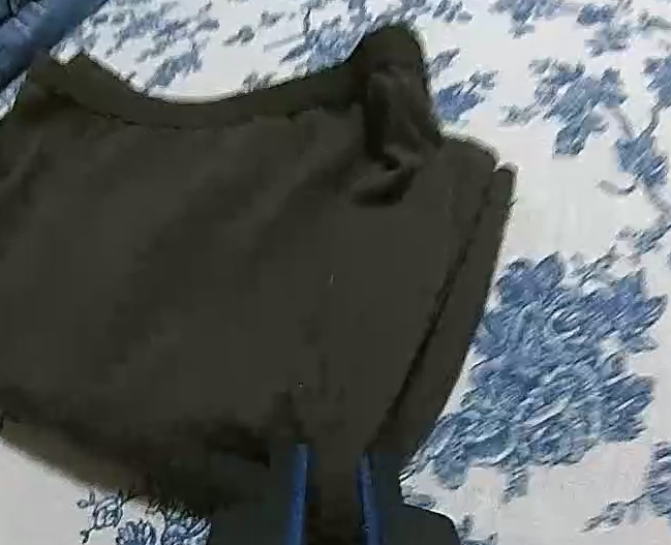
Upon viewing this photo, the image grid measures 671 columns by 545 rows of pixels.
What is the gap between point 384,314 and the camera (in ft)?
0.530

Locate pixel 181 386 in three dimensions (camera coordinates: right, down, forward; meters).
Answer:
(-0.038, 0.028, 0.155)

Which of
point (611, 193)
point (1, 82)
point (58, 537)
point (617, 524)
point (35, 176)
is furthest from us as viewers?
point (1, 82)

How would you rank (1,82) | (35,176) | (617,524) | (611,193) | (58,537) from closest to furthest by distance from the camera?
1. (617,524)
2. (58,537)
3. (611,193)
4. (35,176)
5. (1,82)

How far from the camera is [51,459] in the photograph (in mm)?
164

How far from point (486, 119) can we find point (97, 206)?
0.442ft

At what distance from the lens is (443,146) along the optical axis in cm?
20.2

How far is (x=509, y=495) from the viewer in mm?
129

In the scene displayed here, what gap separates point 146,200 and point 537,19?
0.180 m

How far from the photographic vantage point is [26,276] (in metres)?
0.194

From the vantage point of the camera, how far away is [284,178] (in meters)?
0.200

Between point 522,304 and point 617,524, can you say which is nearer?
point 617,524

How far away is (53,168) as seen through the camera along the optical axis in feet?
0.757

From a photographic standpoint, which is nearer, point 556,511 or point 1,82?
point 556,511

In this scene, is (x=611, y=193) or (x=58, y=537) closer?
(x=58, y=537)

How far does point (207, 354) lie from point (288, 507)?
2.75 inches

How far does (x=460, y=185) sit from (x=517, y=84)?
0.215 feet

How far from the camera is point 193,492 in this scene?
14.6cm

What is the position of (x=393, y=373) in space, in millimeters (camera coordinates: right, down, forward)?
(13, 23, 150)

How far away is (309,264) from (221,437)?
0.181 ft

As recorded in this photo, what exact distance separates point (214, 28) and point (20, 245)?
171 mm

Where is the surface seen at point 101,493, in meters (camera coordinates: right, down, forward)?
(-0.060, 0.056, 0.154)

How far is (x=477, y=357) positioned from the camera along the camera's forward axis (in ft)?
0.508
